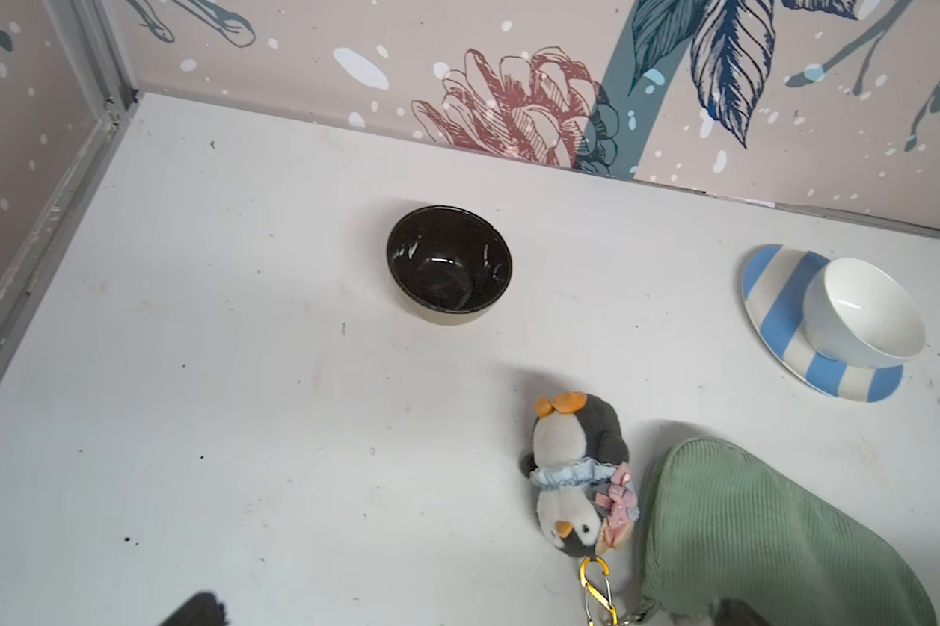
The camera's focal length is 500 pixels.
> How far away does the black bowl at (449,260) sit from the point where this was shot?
Roughly 488 millimeters.
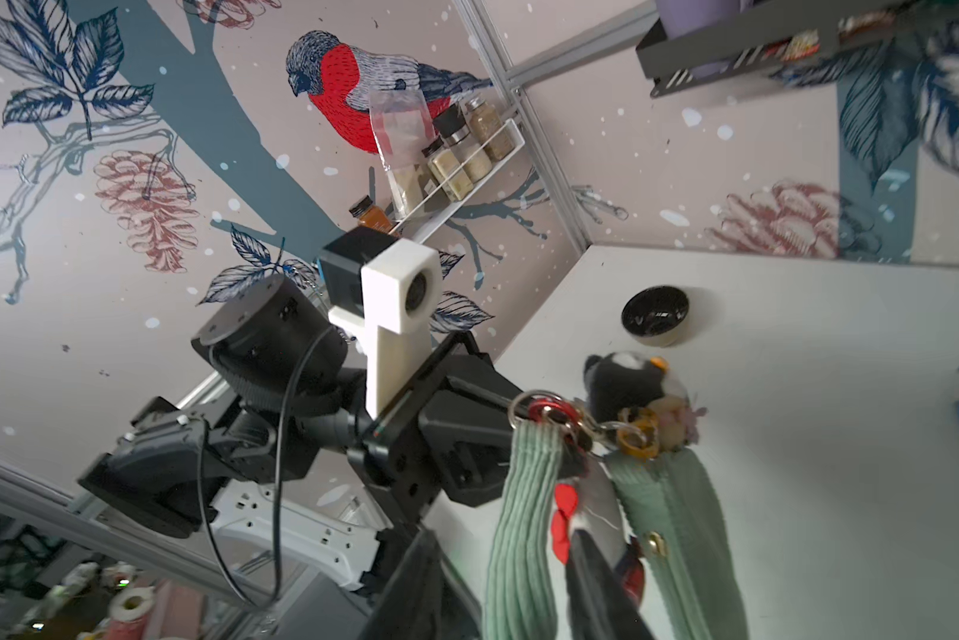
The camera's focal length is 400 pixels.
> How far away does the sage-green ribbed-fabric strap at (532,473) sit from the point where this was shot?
Roughly 149 millimeters.
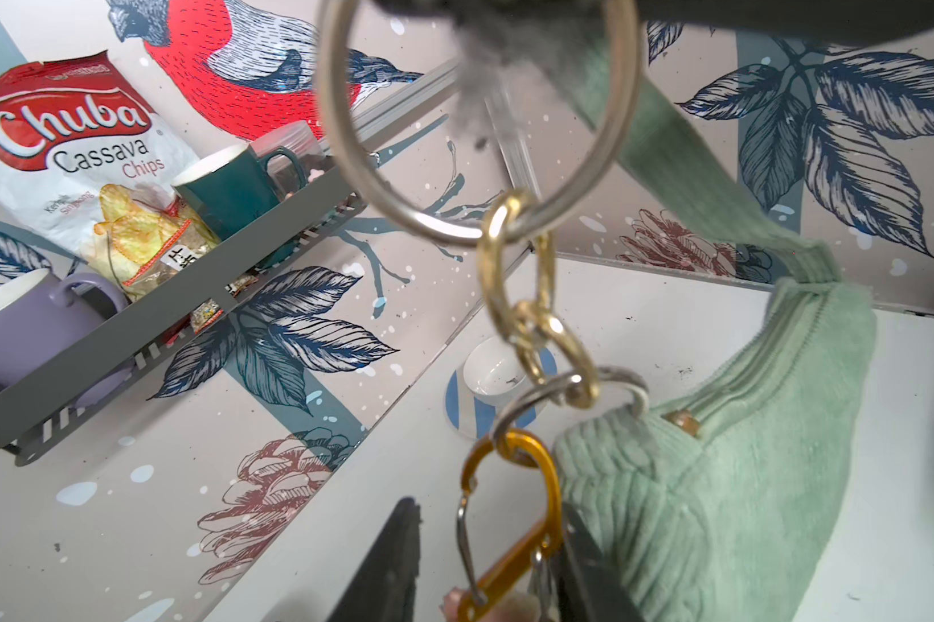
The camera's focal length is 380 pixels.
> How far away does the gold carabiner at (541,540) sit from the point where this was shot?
Roughly 90 millimeters.
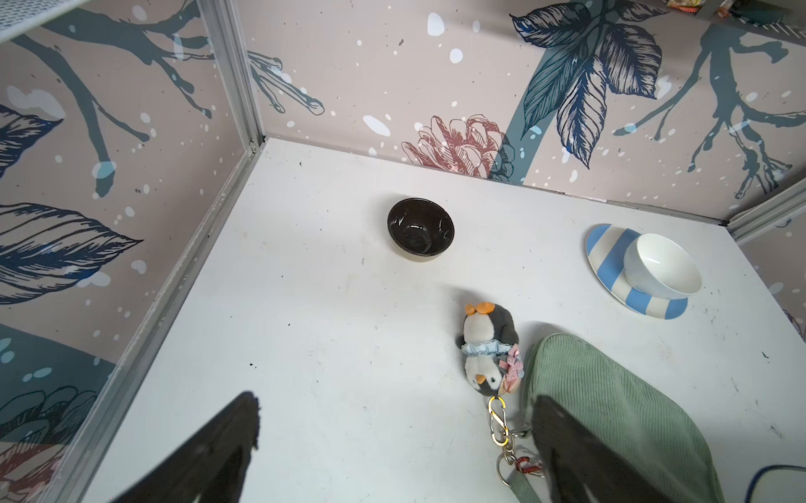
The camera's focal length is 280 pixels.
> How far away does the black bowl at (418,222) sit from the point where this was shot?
Roughly 509 millimeters.
